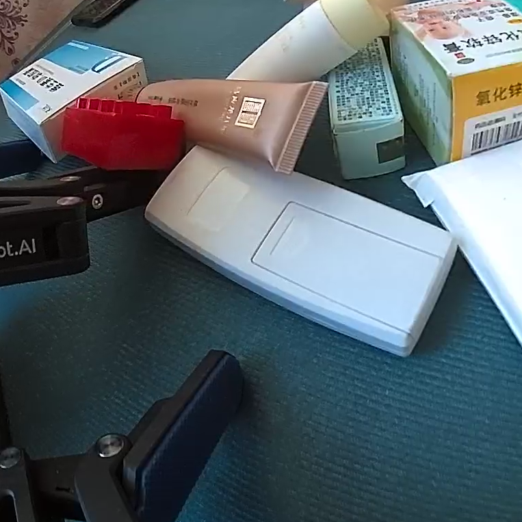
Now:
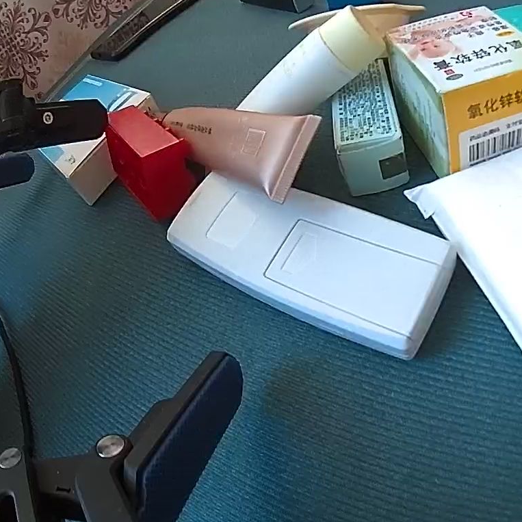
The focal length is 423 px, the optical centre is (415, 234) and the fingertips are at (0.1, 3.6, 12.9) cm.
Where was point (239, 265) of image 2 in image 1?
[223, 249]
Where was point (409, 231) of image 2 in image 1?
[408, 220]
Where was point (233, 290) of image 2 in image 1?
[215, 275]
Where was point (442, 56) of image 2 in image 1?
[451, 38]
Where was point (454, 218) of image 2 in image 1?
[456, 208]
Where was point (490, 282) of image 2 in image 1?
[492, 277]
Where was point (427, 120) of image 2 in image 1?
[429, 104]
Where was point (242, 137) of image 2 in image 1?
[237, 107]
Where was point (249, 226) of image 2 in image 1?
[235, 207]
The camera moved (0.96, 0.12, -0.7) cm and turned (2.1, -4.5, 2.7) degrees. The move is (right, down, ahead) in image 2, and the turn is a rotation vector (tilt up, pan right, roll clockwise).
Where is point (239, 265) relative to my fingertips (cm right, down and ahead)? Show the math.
Match in image 1: (223, 249)
Lens distortion: large, but it mostly cancels out here
Without the rotation = (223, 249) rotated by (-2.1, 4.5, -2.7) degrees = (263, 272)
Disparity in x = 263 − 239 = 24 px
Pixels from centre = 263 − 415 = -152 px
Depth = (focal length × move right − pixels from centre × move ahead) / disparity = (423 × 0.96 − (-152) × (-0.7)) / 24 = (406.08 − 106.4) / 24 = 299.68 / 24 = 12.5 cm
Right of the camera ≈ -5.6 cm
Down from the camera ≈ 1.0 cm
From the fingertips = (right, down, depth) − fingertips = (-5.6, 1.0, 12.5) − (0.1, 3.6, 12.9) = (-5.7, -2.6, -0.4) cm
Would closing now pinch that exact spot? no
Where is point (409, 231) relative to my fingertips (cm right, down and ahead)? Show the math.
Match in image 1: (408, 220)
Lens distortion: small
Without the rotation = (408, 220) rotated by (-2.1, 4.5, -2.7) degrees = (441, 235)
Disparity in x = 441 − 409 = 32 px
Pixels from centre = 441 − 415 = 26 px
Depth = (focal length × move right − pixels from centre × move ahead) / disparity = (423 × 0.96 − 26 × (-0.7)) / 32 = (406.08 − (-18.2)) / 32 = 424.28 / 32 = 13.3 cm
Right of the camera = (x − centre x) × depth / focal length = (409 − 415) × 13.3 / 423 = -0.2 cm
Down from the camera = (y − centre y) × depth / focal length = (231 − 234) × 13.3 / 423 = -0.1 cm
From the fingertips = (right, down, depth) − fingertips = (-0.2, -0.1, 13.3) − (0.1, 3.6, 12.9) = (-0.3, -3.7, 0.4) cm
Would closing now pinch that exact spot? no
